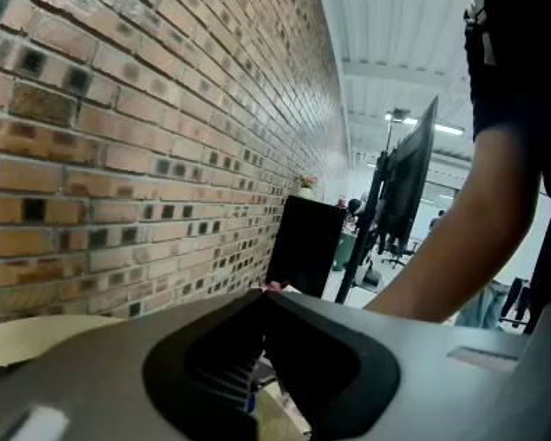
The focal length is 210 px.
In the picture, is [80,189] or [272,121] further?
[272,121]

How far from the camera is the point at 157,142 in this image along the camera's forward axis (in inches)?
17.63

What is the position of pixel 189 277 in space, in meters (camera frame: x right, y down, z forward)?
(-0.317, 0.221, 0.750)

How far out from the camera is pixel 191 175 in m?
0.599

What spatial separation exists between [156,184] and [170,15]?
0.427m

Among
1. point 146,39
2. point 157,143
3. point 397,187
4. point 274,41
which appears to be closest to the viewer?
point 146,39

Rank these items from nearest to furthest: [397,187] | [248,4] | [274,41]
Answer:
[248,4], [274,41], [397,187]

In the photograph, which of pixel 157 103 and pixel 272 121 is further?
pixel 272 121

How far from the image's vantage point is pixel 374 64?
8.012ft

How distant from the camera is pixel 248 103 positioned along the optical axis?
741mm

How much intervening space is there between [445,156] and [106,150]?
649.8cm

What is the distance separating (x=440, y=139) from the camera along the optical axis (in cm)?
394.6

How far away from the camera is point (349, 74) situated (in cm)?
256.9

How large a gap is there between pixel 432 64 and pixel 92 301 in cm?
389.6

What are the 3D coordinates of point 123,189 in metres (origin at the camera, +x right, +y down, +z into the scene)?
(-0.345, -0.061, 0.405)

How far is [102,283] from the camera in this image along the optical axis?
0.415 meters

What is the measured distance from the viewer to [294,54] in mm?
966

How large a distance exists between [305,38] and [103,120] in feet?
4.314

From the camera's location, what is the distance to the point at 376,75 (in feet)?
8.132

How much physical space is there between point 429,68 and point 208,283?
371.2 cm

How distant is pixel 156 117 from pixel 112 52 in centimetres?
18.0

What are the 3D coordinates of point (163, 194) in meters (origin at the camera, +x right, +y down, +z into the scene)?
(-0.303, -0.066, 0.521)
